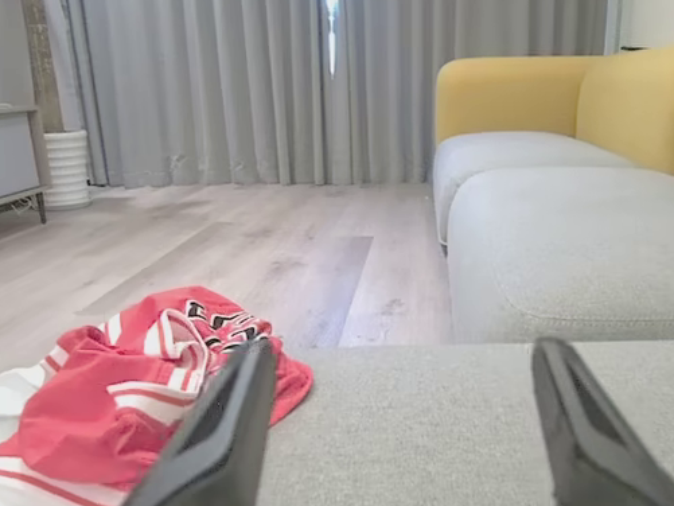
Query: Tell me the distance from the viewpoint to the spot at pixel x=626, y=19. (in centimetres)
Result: 317.6
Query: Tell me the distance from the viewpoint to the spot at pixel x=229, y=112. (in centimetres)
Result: 392.3
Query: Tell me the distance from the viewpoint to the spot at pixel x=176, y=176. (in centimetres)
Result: 405.0
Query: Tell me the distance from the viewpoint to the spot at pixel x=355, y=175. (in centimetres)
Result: 392.4
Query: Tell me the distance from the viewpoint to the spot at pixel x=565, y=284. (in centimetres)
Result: 74.1
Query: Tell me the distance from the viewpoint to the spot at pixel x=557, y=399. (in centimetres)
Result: 9.0
